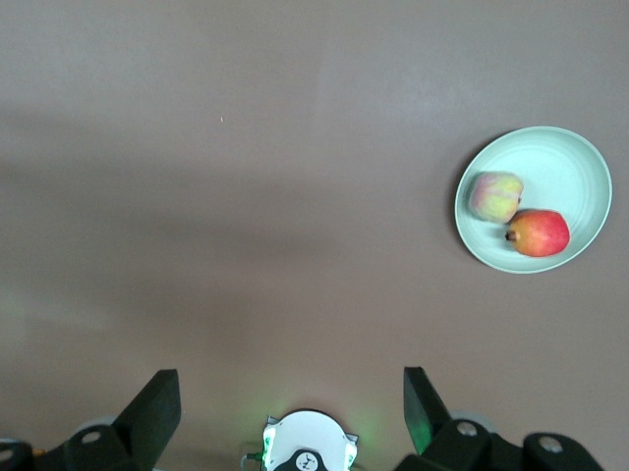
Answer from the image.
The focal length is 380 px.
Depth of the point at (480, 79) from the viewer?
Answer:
0.557 m
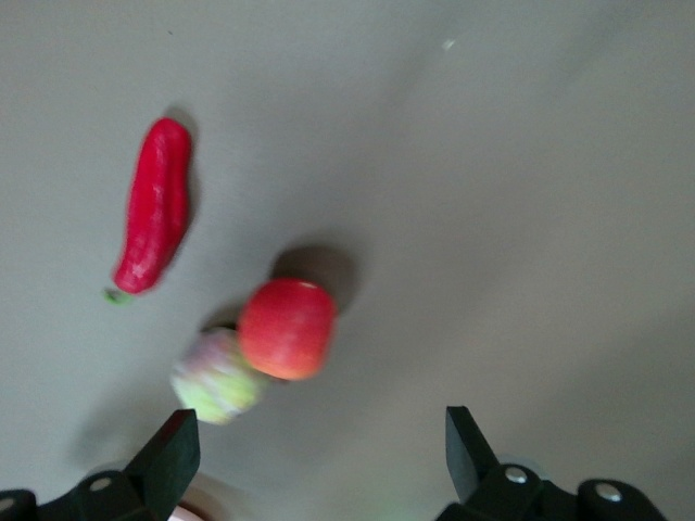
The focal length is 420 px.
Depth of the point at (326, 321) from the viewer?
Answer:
0.320 m
